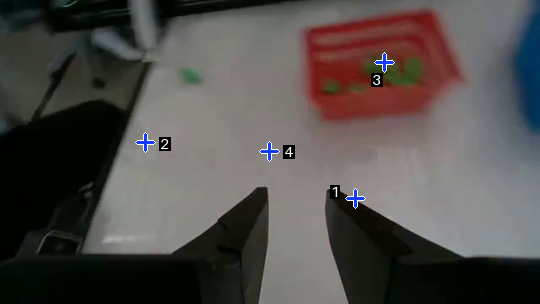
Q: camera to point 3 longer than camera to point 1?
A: yep
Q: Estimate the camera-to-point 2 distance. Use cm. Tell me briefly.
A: Its depth is about 37.9cm.
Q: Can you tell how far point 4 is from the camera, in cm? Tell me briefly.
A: Roughly 33.4cm.
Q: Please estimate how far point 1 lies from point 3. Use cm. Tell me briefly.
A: About 18.1cm.
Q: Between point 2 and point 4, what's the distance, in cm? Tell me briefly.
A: Estimated: 17.9cm.
